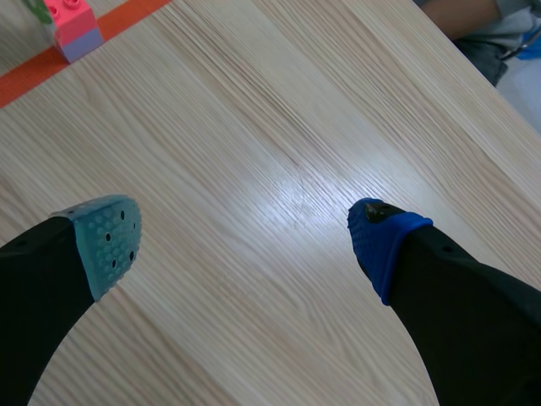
Input: Could you estimate how far point column 396, row 147 is from the camera?
a) 20.1 cm
b) 52.5 cm
c) 32.5 cm
d) 84.8 cm
Output: c
Input: Estimate how far point column 408, row 224 lies from point column 505, row 135 in the physical scene.
a) 9.2 cm
b) 71.3 cm
c) 18.2 cm
d) 36.0 cm
Output: d
Input: What's the 3D distance point column 320, row 260 to point column 150, row 100?
a) 27.6 cm
b) 19.3 cm
c) 56.4 cm
d) 39.4 cm
Output: b
Input: Point column 150, row 100 and point column 337, row 77: which of them is farther from the lens?
a) point column 150, row 100
b) point column 337, row 77
Output: b
Input: Please tell me the depth of point column 320, row 260 as seen from the camera.
a) 60.0 cm
b) 27.9 cm
c) 129.1 cm
d) 277.7 cm
Output: b
Input: nearer the camera? point column 408, row 224 or point column 505, row 135
a) point column 408, row 224
b) point column 505, row 135
Output: a
Input: How far does point column 19, row 391 lie from the point of view of this shot?
a) 7.6 cm
b) 1.7 cm
c) 3.5 cm
Output: a
Input: Straight-line distance, point column 337, row 77 to point column 19, row 391?
a) 16.9 cm
b) 32.0 cm
c) 60.7 cm
d) 8.9 cm
Output: b
